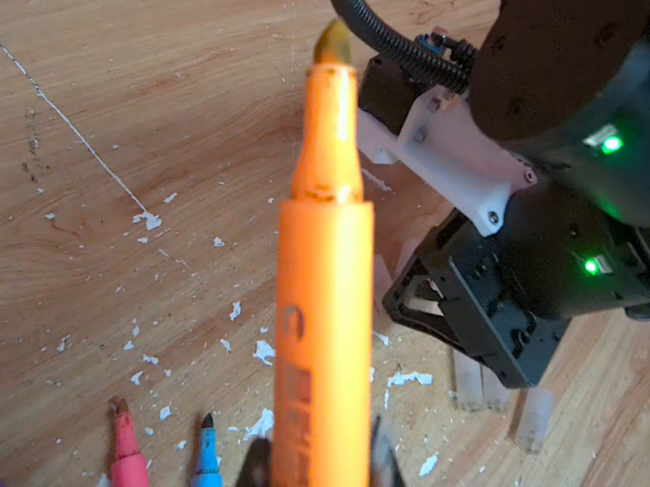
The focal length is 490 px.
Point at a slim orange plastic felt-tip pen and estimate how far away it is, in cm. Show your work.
Location: (328, 217)
Edge pixels: (277, 329), (371, 331)
Span in the image = √((371 − 277)² + (331 − 329)²) = 94 px
True span ≈ 1.5 cm
Depth = focal length × true span ÷ span in the image = 490 × 1.5 ÷ 94 = 7.8 cm
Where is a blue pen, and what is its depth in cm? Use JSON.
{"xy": [207, 484], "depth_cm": 23.2}
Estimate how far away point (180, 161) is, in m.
0.34
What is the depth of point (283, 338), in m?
0.08
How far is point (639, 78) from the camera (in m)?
0.11
